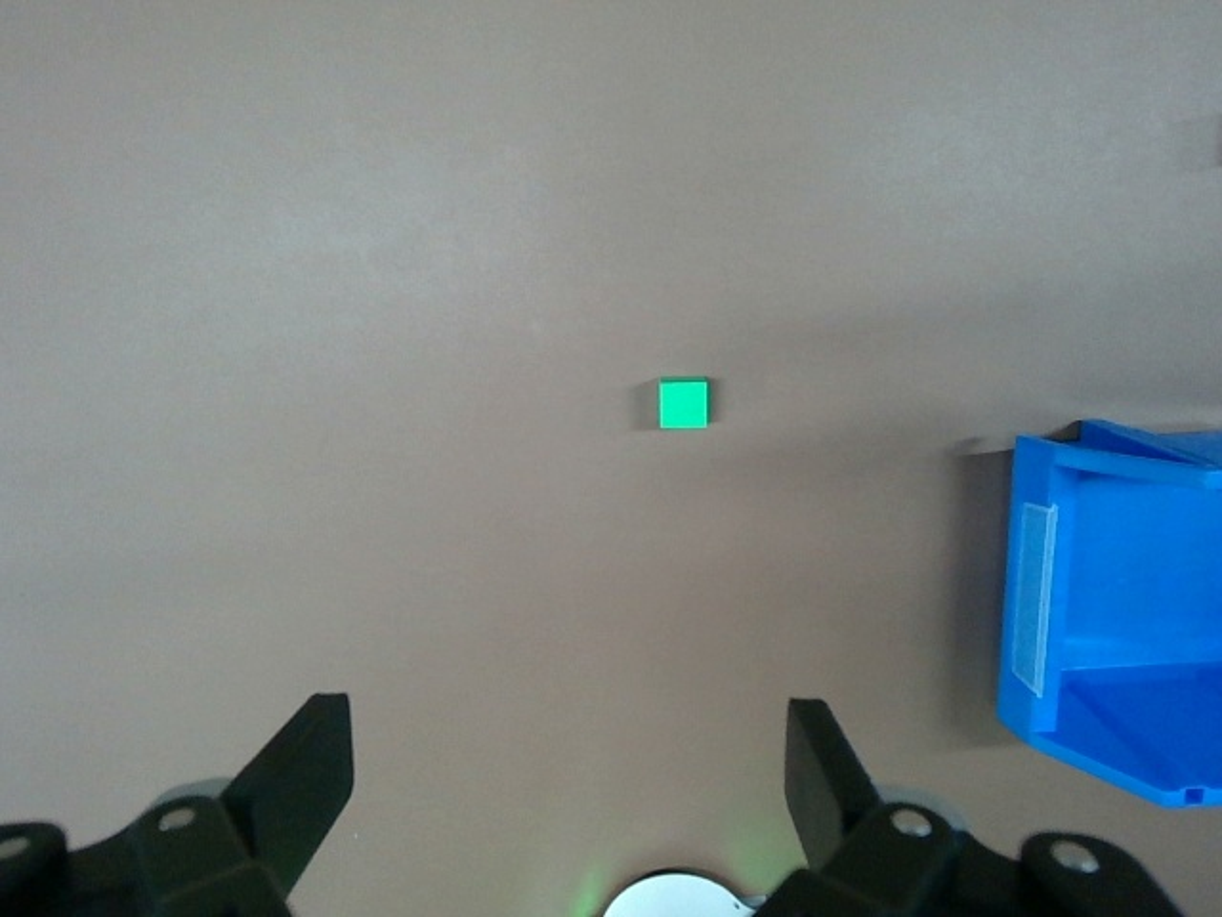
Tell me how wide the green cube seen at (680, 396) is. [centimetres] 3.8 cm
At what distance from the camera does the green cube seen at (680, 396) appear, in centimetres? 56.8 cm
